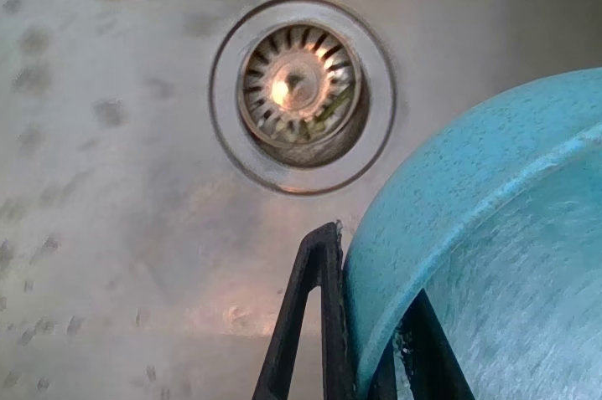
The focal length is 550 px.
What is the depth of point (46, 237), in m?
0.306
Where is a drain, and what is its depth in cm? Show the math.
Position in the image: (303, 88)
Endpoints: (210, 95), (393, 95)
Apparent size = 393 - 210 = 183 px
Actual size ≈ 11.4 cm
Depth = focal length · actual size / apparent size = 550 · 11.4 / 183 = 34.3 cm
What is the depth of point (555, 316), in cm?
17.3
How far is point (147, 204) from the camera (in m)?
0.316
